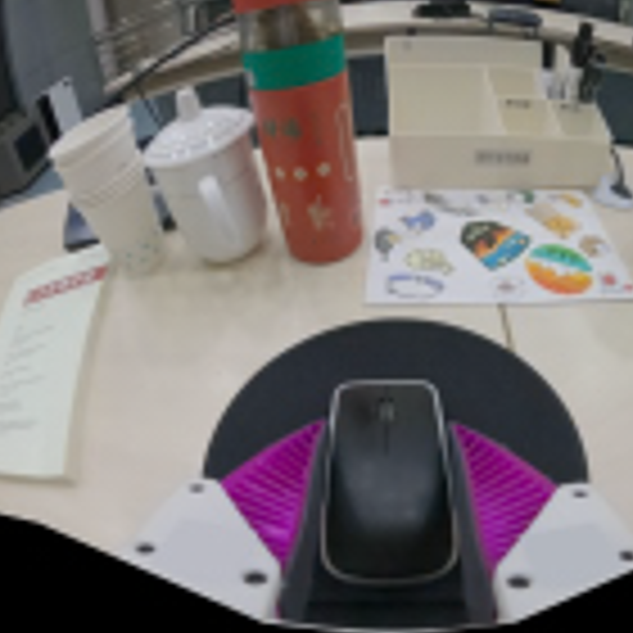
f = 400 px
z offset the surface at (449, 142) from the surface at (88, 413) = 5 centimetres.
z offset the surface at (531, 146) from the surface at (544, 449) = 12 centimetres.
z offset the surface at (486, 255) from the surface at (400, 440) = 11 centimetres.
the surface at (621, 278) camera depth = 24 centimetres.
